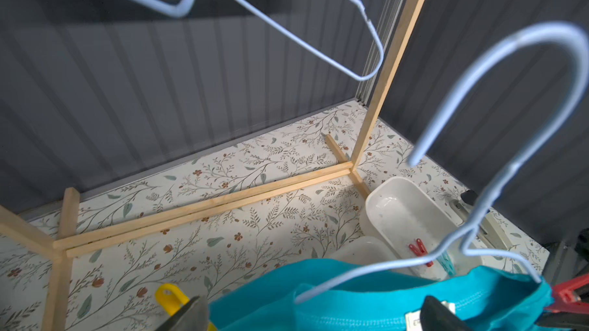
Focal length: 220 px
the red clothespin at (x=568, y=302) left/right of gripper: right
end effector advance needed to reach the red clothespin at (x=568, y=302): 2.3 in
